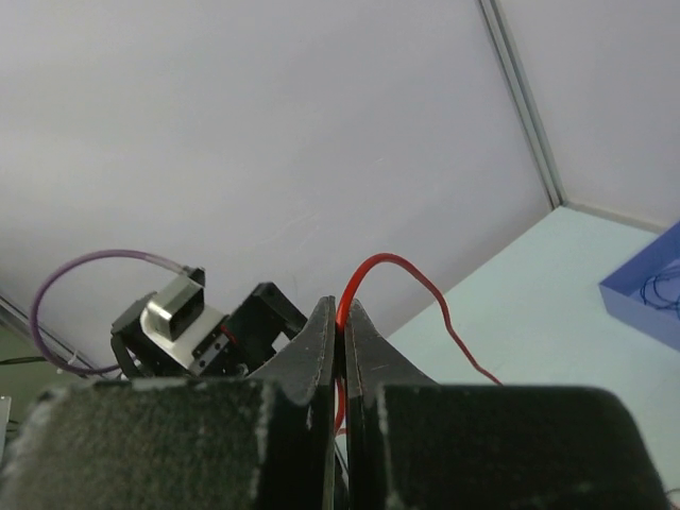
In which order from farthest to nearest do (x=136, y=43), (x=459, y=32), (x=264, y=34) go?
(x=459, y=32) → (x=264, y=34) → (x=136, y=43)

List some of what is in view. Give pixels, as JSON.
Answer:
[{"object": "red cable", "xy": [383, 256]}]

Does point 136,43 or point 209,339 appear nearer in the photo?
point 209,339

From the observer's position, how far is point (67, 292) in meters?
0.73

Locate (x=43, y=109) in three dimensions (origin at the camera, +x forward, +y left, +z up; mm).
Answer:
(628, 462, 226)

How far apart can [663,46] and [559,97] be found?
22.2cm

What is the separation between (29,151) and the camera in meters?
0.64

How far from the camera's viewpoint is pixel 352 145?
80.1 cm

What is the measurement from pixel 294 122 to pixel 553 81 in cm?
49.5

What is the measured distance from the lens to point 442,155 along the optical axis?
2.852 feet

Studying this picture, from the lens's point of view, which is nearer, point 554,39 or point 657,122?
point 657,122

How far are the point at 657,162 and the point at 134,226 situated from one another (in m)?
0.91

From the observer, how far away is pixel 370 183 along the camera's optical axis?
840 mm

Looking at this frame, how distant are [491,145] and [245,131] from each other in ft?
1.71

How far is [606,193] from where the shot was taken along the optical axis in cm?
84.7

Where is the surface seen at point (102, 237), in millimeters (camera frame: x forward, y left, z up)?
(716, 421, 35)

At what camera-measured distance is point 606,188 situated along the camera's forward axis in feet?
2.74

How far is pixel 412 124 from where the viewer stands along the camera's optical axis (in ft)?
2.71
